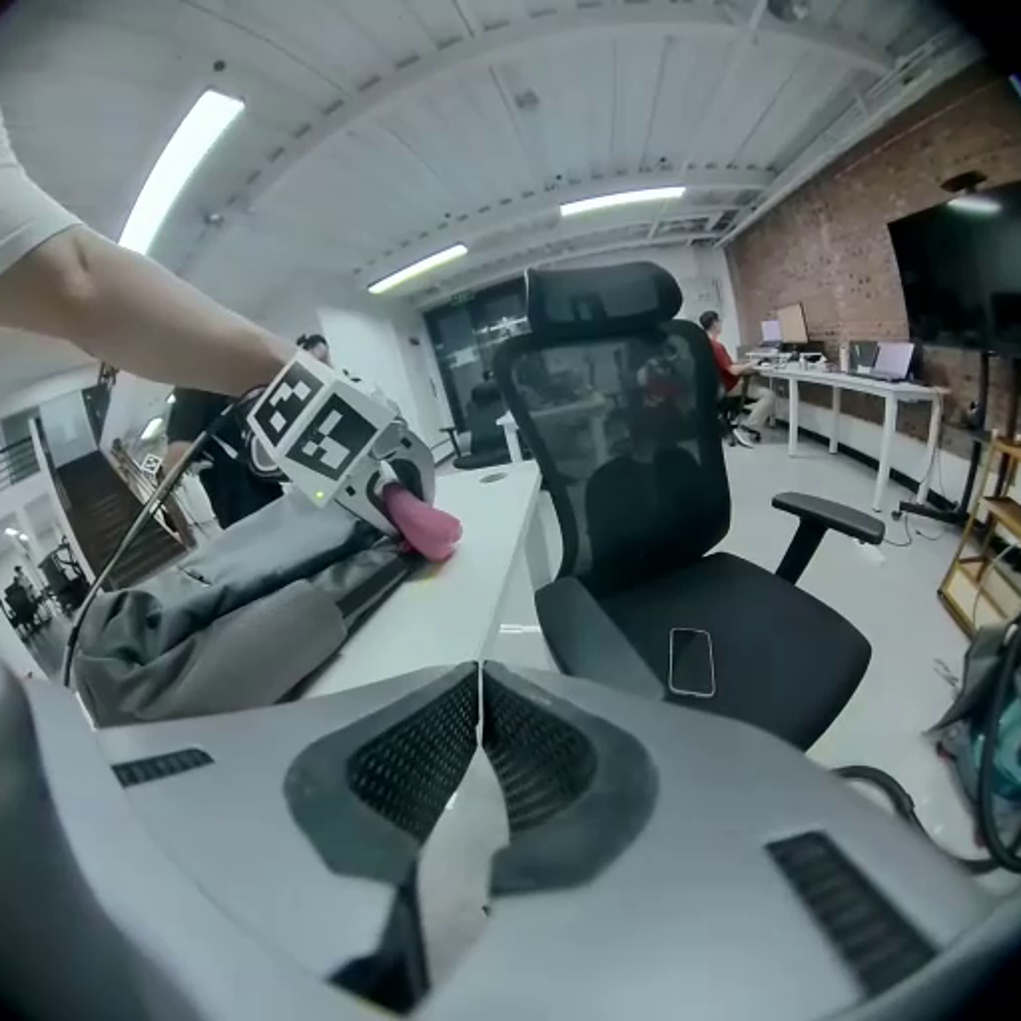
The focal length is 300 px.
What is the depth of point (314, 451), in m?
0.181
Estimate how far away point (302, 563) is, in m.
0.238
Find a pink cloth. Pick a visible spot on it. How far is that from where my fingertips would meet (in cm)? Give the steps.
Where the fingertips would meet: pixel (464, 659), depth ≈ 10.7 cm
Pink cloth: pixel (429, 529), depth ≈ 29.1 cm
Ahead = object depth - fingertip depth = 29.1 - 10.7 = 18.4 cm
Right of the fingertips ≈ -4.5 cm
Down from the fingertips ≈ -4.1 cm
Distance = √(ahead² + right² + down²) = √(18.4² + (-4.5)² + (-4.1)²) = 19.4 cm
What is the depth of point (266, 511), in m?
0.429
